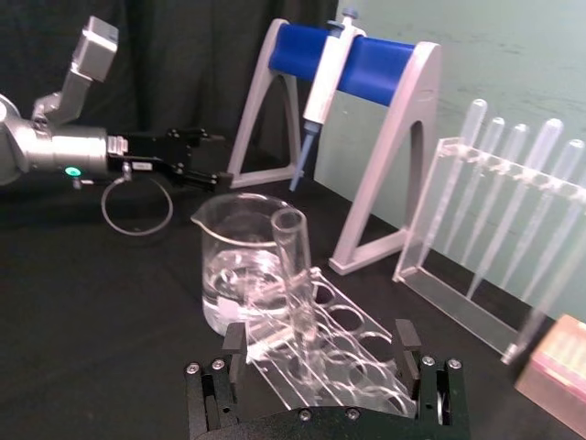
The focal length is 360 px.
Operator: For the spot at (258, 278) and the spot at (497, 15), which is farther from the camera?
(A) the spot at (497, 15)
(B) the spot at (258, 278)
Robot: (A) the spot at (497, 15)
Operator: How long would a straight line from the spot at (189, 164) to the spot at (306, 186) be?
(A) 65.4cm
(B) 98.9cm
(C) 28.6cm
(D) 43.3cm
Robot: (C) 28.6cm
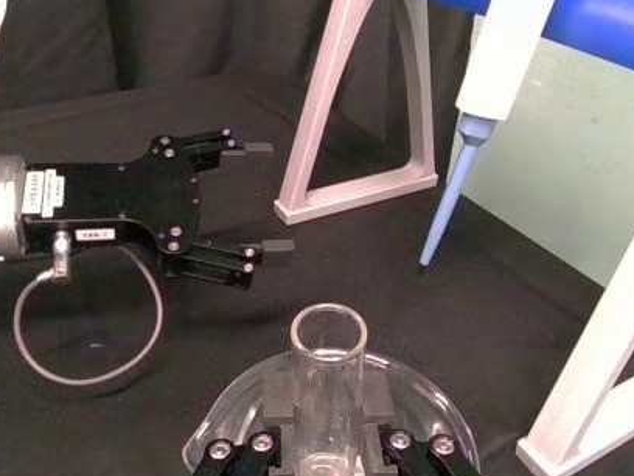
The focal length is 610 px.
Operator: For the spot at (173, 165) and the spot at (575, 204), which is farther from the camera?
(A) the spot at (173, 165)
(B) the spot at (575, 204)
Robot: (B) the spot at (575, 204)
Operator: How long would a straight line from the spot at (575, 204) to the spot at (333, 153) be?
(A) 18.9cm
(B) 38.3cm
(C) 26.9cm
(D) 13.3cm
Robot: (B) 38.3cm
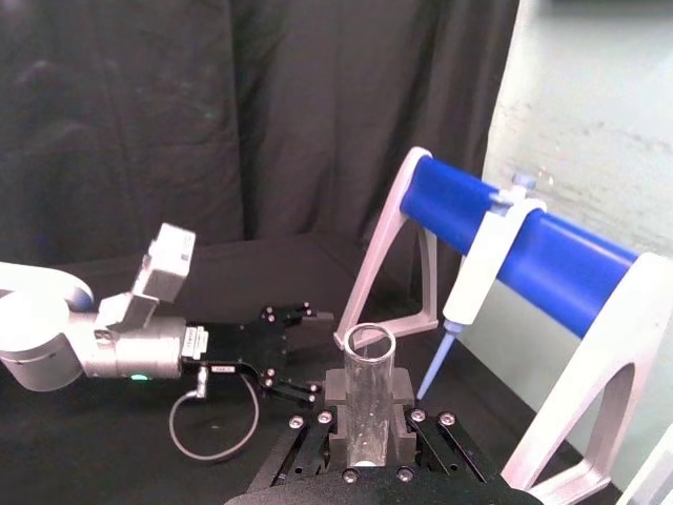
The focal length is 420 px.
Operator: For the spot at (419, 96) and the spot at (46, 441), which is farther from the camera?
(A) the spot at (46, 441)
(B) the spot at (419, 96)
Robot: (B) the spot at (419, 96)
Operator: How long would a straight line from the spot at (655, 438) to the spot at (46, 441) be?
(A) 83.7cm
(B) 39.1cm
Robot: (A) 83.7cm
